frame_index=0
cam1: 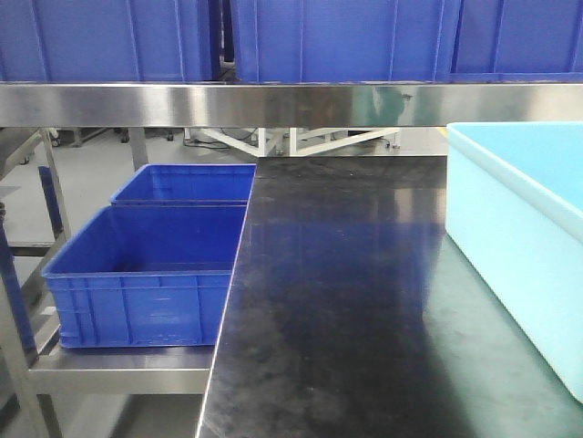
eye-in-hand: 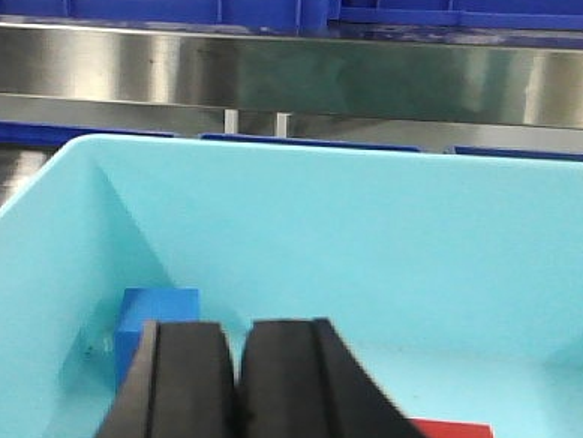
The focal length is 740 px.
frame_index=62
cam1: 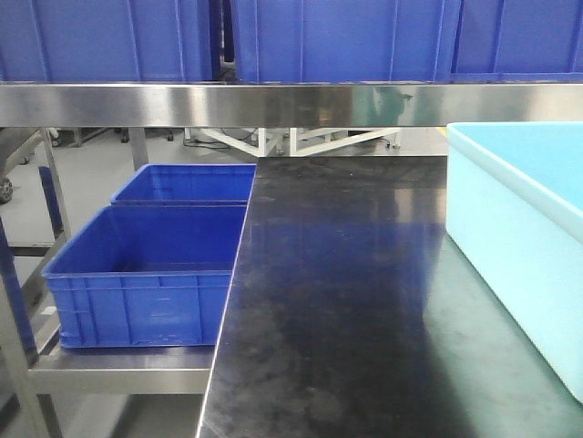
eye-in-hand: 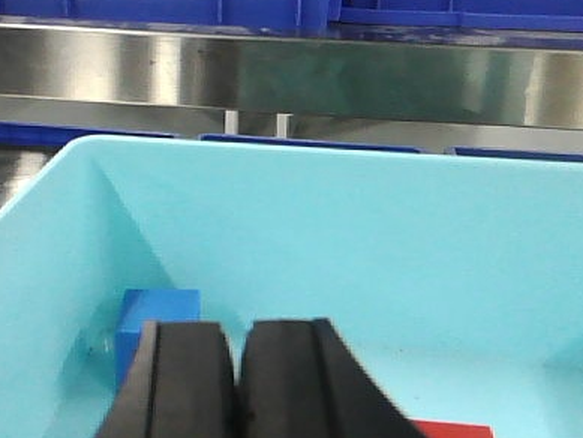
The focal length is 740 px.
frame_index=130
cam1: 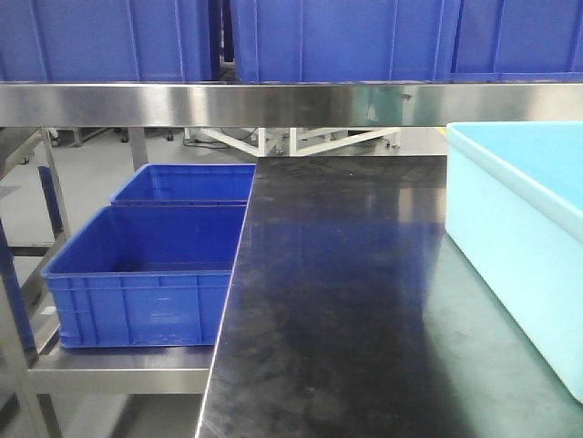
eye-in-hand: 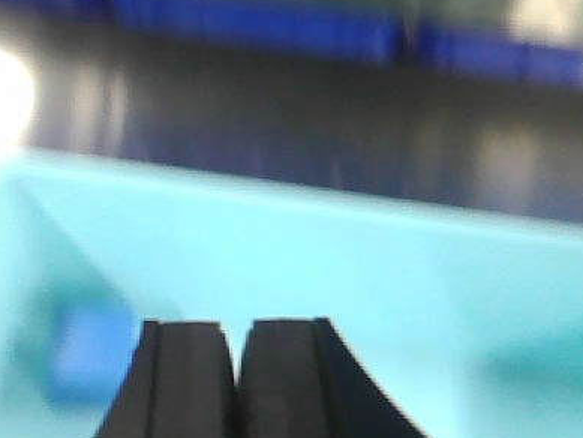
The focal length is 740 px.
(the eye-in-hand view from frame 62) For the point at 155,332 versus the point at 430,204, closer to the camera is the point at 155,332.
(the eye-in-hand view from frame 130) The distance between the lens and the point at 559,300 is 14 inches.
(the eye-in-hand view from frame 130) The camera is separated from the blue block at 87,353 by 13 inches.
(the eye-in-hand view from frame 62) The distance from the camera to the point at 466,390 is 13 inches.
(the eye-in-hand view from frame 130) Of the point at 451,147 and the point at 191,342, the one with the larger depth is the point at 451,147.
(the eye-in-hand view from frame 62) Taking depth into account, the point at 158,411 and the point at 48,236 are 9 inches apart.
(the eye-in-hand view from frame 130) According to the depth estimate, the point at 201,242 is 13 inches from the camera.
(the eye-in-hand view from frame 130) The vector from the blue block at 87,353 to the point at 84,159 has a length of 6 inches.
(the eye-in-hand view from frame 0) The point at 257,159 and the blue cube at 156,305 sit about 3 inches from each other.
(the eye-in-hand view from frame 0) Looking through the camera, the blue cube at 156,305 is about 13 inches away.
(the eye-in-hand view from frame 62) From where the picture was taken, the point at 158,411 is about 4 inches away.
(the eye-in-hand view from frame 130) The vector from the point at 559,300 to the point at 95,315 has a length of 8 inches.
